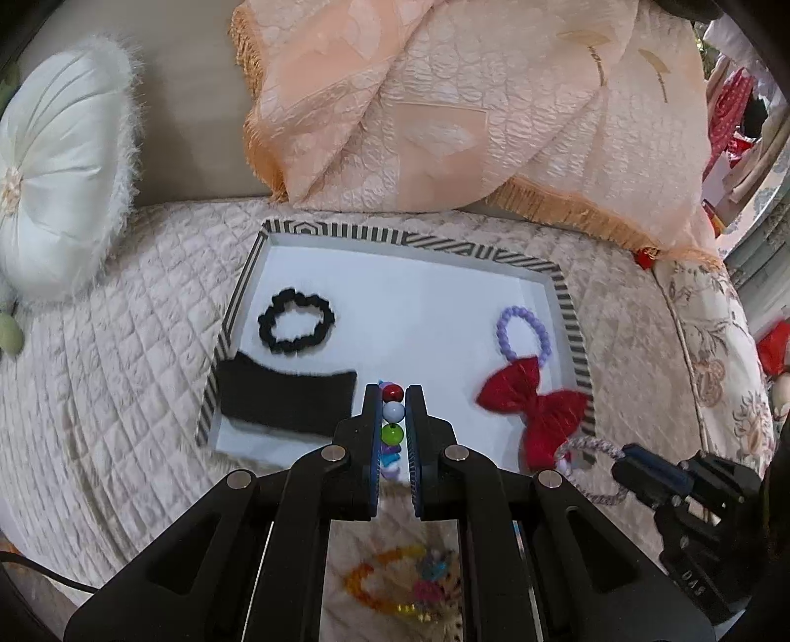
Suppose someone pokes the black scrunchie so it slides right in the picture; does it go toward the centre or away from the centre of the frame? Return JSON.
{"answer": "toward the centre"}

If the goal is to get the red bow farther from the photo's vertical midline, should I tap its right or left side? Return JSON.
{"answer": "left"}

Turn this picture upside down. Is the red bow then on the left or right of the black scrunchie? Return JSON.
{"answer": "left"}

